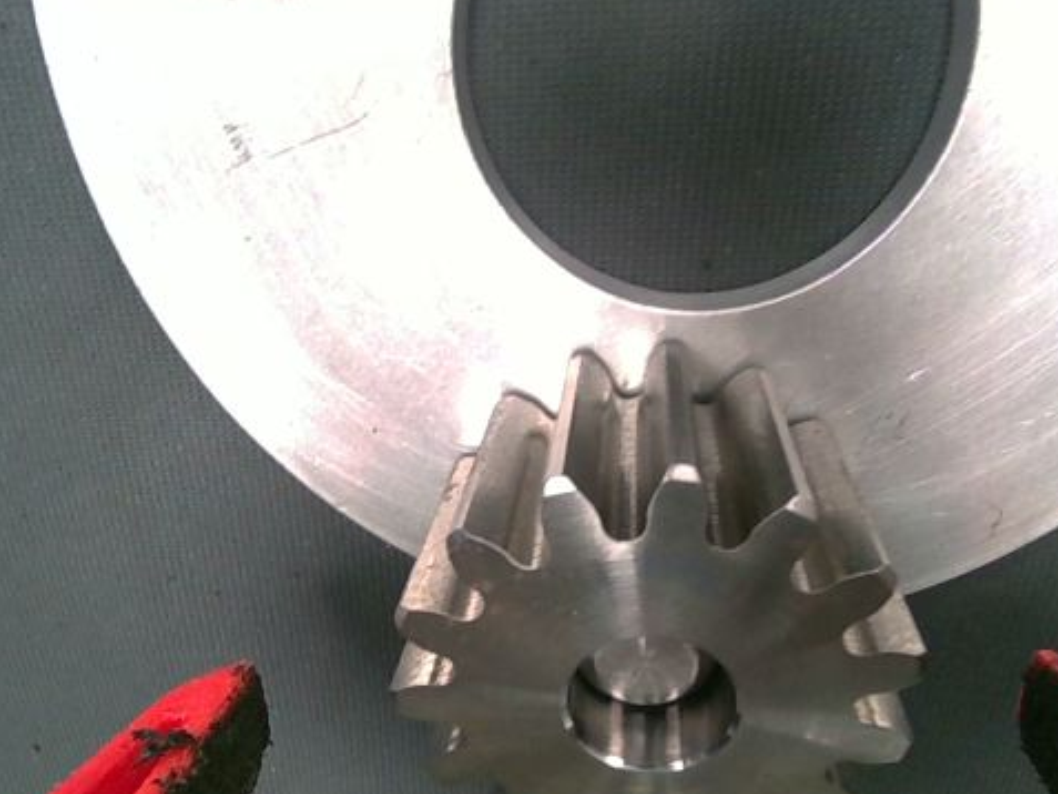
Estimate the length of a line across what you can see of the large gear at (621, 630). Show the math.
Physical size ≈ 4.7 cm
Endpoints: (426, 720), (863, 520)
Size in the image = √((863 − 426)² + (720 − 520)²) = 481 px
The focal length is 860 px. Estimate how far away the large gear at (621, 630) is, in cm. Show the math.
Distance = focal length × physical size / size in the image = 860 × 4.7 / 481 = 8.4 cm
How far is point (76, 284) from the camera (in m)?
0.108
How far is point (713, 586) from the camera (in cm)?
7.6
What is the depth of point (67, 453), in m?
0.120
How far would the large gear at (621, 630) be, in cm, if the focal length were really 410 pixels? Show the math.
Distance = focal length × physical size / size in the image = 410 × 4.7 / 481 = 4.0 cm
